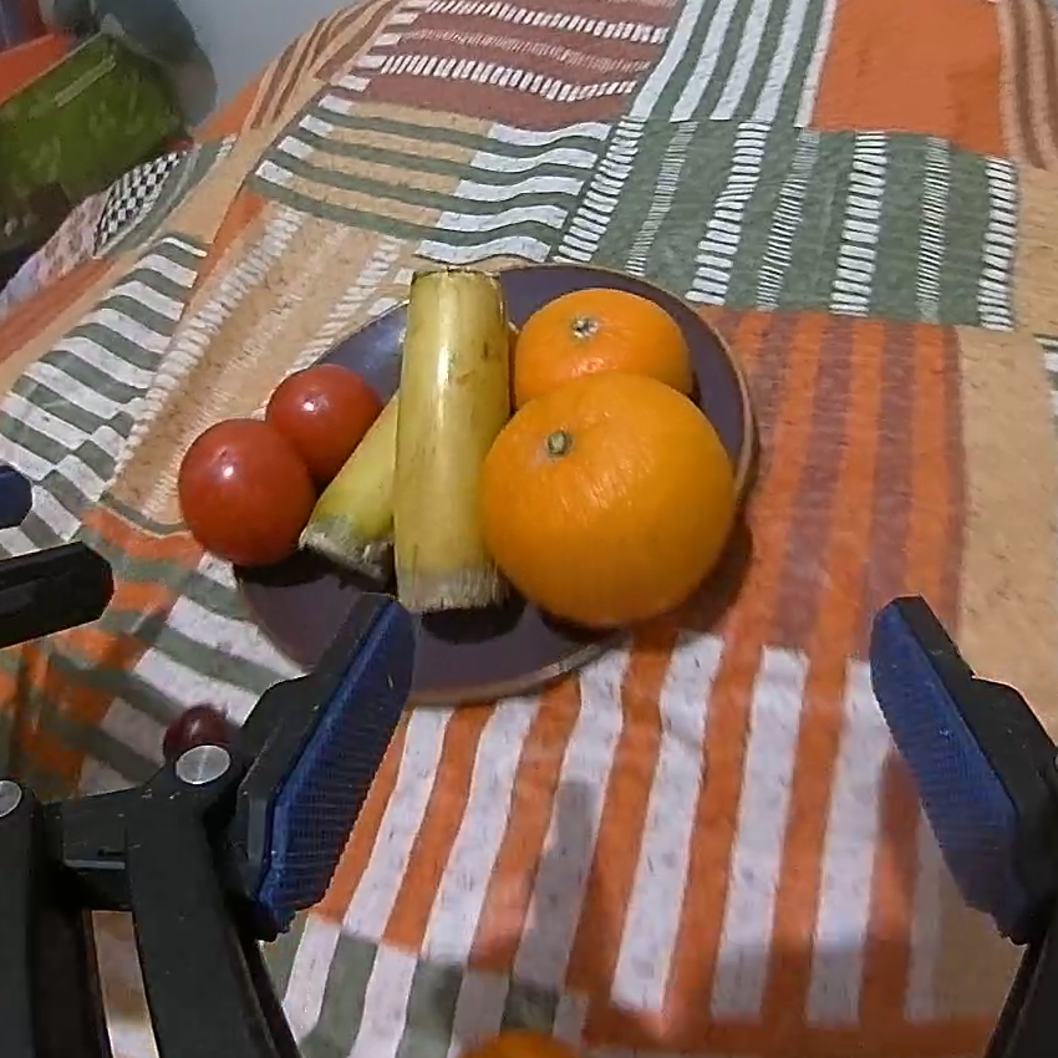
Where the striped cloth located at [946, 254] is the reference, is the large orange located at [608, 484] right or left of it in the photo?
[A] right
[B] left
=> [B]
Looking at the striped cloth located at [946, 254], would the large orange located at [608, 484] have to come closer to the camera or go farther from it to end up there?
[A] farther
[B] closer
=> [A]
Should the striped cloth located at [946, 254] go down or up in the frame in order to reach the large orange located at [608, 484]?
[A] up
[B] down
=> [B]
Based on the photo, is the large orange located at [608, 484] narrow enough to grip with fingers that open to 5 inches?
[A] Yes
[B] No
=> [A]
